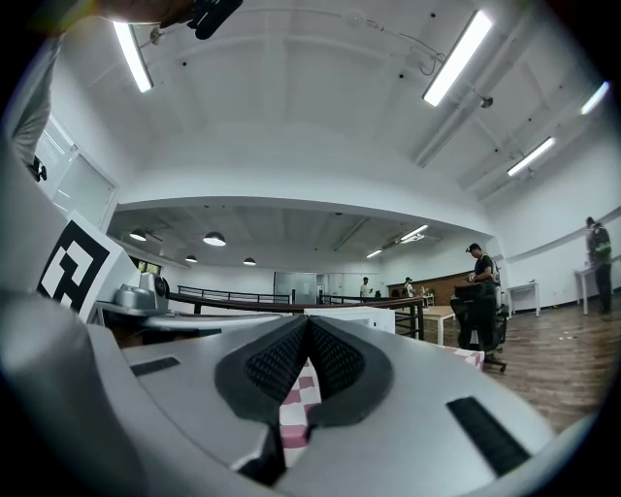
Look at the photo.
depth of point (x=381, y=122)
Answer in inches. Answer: 73.2 in
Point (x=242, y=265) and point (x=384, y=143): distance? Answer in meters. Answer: 6.017 m
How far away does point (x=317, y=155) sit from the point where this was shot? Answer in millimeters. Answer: 1921 mm
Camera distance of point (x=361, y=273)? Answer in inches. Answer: 246.8 in
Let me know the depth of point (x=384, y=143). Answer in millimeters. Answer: 2205 mm
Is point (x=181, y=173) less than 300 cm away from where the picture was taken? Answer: Yes
